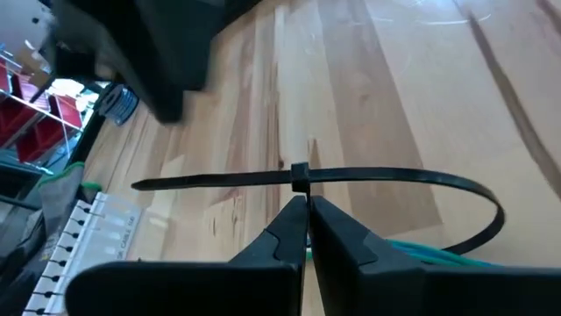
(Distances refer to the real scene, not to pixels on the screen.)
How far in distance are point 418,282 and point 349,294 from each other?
0.030 metres

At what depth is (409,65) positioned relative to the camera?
0.637 feet

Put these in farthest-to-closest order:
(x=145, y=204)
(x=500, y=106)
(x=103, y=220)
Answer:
(x=145, y=204)
(x=103, y=220)
(x=500, y=106)

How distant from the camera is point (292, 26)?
31.5 centimetres

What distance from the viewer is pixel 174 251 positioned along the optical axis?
0.823 feet

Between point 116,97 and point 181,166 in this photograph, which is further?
point 116,97

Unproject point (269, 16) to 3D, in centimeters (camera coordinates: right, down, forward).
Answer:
(-1.7, -18.5, 36.4)

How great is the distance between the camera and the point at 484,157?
13.9 centimetres

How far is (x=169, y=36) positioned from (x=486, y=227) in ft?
0.541

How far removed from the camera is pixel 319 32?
10.92 inches

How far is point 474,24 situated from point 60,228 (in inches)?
19.93

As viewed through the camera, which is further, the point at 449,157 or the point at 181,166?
the point at 181,166

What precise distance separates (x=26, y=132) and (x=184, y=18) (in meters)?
4.370

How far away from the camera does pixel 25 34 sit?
227.0 cm

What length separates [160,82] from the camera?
0.141 m

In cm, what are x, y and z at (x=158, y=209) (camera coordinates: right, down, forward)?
(-13.2, 5.3, 30.0)

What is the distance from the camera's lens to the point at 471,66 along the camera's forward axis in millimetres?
166

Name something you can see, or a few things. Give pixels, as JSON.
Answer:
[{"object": "zip tie", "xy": [368, 178]}]
